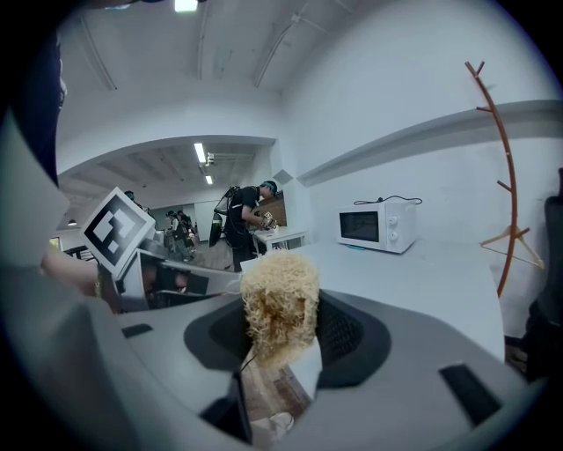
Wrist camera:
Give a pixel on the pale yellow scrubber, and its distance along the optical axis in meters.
(278, 299), 0.09 meters

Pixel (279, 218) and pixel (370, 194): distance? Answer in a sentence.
The distance separating pixel (279, 218) and pixel (370, 194) is roughly 2.08 meters.

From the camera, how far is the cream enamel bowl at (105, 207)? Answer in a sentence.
I can't tell, because I don't see any cream enamel bowl.

